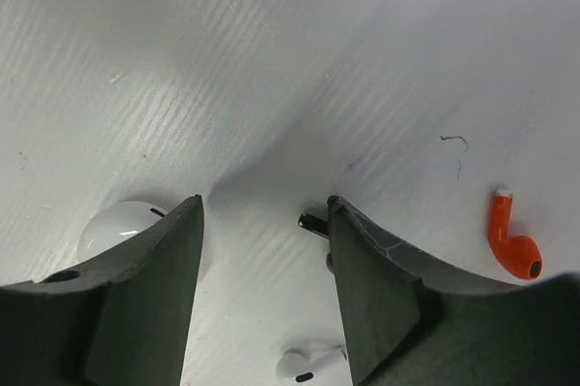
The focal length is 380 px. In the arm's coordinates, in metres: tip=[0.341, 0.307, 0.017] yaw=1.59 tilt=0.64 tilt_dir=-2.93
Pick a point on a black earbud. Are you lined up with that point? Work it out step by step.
Black earbud: pixel (313, 221)
Spot straight below the gripper: (267, 198)
Gap right in the image ≈ 0.019 m
Gap up in the image ≈ -0.007 m
Image right, in the arm's axes = (cos(yaw), sin(yaw)) = (cos(1.59), sin(1.59)) = (-0.019, 1.000)
Image up, in the arm's axes = (-sin(yaw), cos(yaw)) = (-1.000, -0.019)
Move = gap right * image right + gap up * image up = 0.019 * (-0.019, 1.000) + (-0.007) * (-1.000, -0.019) = (0.007, 0.019) m
Goal = tip + move = (0.341, 0.307) + (0.007, 0.019) = (0.348, 0.326) m
Length of the move = sqrt(0.007^2 + 0.019^2) = 0.02025 m
Lined up (within 0.02 m)? 0.02025 >= 0.02, so no
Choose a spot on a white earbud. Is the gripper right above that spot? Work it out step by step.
White earbud: pixel (301, 366)
Spot straight below the gripper: (267, 198)
Gap right in the image ≈ 0.016 m
Gap up in the image ≈ -0.075 m
Image right, in the arm's axes = (cos(yaw), sin(yaw)) = (cos(1.59), sin(1.59)) = (-0.019, 1.000)
Image up, in the arm's axes = (-sin(yaw), cos(yaw)) = (-1.000, -0.019)
Move = gap right * image right + gap up * image up = 0.016 * (-0.019, 1.000) + (-0.075) * (-1.000, -0.019) = (0.075, 0.017) m
Goal = tip + move = (0.341, 0.307) + (0.075, 0.017) = (0.416, 0.324) m
Length of the move = sqrt(0.075^2 + 0.017^2) = 0.077 m
Lined up (within 0.02 m)? 0.077 >= 0.02, so no
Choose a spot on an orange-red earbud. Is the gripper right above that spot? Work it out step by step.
Orange-red earbud: pixel (513, 244)
Spot straight below the gripper: (267, 198)
Gap right in the image ≈ 0.092 m
Gap up in the image ≈ -0.010 m
Image right, in the arm's axes = (cos(yaw), sin(yaw)) = (cos(1.59), sin(1.59)) = (-0.019, 1.000)
Image up, in the arm's axes = (-sin(yaw), cos(yaw)) = (-1.000, -0.019)
Move = gap right * image right + gap up * image up = 0.092 * (-0.019, 1.000) + (-0.010) * (-1.000, -0.019) = (0.008, 0.092) m
Goal = tip + move = (0.341, 0.307) + (0.008, 0.092) = (0.349, 0.399) m
Length of the move = sqrt(0.008^2 + 0.092^2) = 0.092 m
Lined up (within 0.02 m)? 0.092 >= 0.02, so no
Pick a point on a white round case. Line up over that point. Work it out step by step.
White round case: pixel (123, 224)
Spot straight below the gripper: (267, 198)
Gap right in the image ≈ -0.055 m
Gap up in the image ≈ -0.008 m
Image right, in the arm's axes = (cos(yaw), sin(yaw)) = (cos(1.59), sin(1.59)) = (-0.019, 1.000)
Image up, in the arm's axes = (-sin(yaw), cos(yaw)) = (-1.000, -0.019)
Move = gap right * image right + gap up * image up = -0.055 * (-0.019, 1.000) + (-0.008) * (-1.000, -0.019) = (0.009, -0.055) m
Goal = tip + move = (0.341, 0.307) + (0.009, -0.055) = (0.350, 0.252) m
Length of the move = sqrt(0.009^2 + (-0.055)^2) = 0.056 m
Lined up before the move (within 0.02 m)? 0.056 >= 0.02, so no
